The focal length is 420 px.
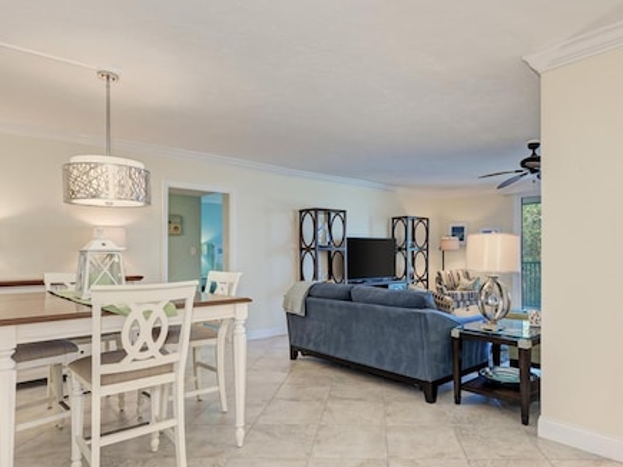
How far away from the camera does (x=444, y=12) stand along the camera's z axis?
2124 millimetres

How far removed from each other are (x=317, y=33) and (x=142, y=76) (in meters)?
1.39

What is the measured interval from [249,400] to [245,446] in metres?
0.84

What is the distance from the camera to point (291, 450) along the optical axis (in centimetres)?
254

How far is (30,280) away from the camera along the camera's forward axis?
4191 millimetres

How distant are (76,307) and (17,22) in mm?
1545

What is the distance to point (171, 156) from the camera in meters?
5.32

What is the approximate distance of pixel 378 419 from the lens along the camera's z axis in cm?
295

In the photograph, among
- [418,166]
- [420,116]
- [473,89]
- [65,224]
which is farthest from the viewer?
[418,166]

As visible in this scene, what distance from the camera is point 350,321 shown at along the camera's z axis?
3.96m

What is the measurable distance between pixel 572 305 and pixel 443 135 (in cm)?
255

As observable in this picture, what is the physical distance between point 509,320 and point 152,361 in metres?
3.02

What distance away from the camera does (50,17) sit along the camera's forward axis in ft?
7.85

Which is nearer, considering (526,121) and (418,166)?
(526,121)

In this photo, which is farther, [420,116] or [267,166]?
[267,166]

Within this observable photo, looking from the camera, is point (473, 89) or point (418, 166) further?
point (418, 166)

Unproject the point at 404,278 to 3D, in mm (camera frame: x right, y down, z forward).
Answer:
(1786, 858, 7749)

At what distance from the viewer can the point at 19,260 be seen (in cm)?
438

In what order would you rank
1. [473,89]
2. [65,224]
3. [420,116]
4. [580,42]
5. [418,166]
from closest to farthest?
[580,42] < [473,89] < [420,116] < [65,224] < [418,166]

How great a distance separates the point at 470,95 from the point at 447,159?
2351mm

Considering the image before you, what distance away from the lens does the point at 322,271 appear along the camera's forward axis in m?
6.74

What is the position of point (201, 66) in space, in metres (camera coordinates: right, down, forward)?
(-0.71, -1.10, 2.91)

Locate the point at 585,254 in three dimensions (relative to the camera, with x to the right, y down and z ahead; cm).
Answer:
(162, 12, 229)
